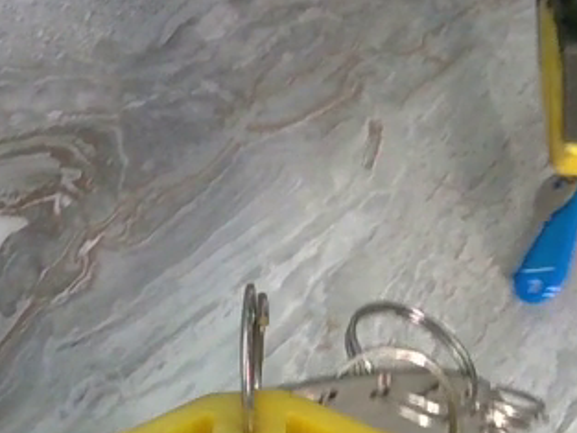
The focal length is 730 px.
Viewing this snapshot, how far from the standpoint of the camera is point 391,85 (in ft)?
0.984

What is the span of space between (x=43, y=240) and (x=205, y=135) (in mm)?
74

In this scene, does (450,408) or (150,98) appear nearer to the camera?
(450,408)

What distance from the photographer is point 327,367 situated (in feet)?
0.788

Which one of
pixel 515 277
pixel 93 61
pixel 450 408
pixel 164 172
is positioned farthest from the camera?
pixel 93 61

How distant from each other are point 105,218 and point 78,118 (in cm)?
5.0

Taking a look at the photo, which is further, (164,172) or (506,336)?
(164,172)

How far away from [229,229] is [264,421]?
0.184 meters

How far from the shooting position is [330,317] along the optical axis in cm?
24.9

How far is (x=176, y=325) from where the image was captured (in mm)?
246

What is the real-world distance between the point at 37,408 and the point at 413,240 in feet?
0.458

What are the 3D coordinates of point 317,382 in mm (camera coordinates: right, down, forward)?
(9, 53, 237)

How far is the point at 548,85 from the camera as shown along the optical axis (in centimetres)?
23.6

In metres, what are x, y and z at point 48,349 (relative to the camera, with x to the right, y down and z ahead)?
(-0.080, 0.044, 0.240)

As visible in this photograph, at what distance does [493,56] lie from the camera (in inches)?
12.18

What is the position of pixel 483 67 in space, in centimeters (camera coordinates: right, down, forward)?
(8.2, -6.3, 30.6)

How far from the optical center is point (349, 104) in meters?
0.295

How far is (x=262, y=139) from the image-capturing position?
28.5 centimetres

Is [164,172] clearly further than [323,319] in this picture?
Yes

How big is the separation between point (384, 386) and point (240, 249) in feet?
0.222

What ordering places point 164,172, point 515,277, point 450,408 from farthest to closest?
point 164,172 > point 515,277 > point 450,408

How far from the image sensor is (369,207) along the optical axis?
0.888 ft

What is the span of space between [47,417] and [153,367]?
37 mm
